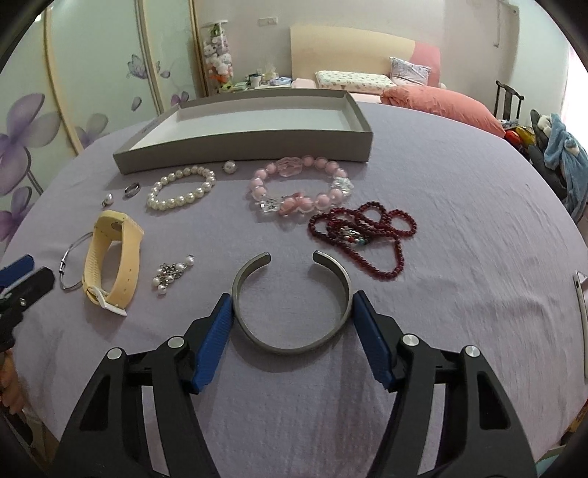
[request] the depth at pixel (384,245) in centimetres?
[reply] 15.2 cm
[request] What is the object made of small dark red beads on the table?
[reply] It is a piece of beaded jewellery, apparently a necklace or bracelet.
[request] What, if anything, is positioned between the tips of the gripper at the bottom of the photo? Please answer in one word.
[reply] Bangle
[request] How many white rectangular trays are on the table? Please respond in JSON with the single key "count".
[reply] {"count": 1}
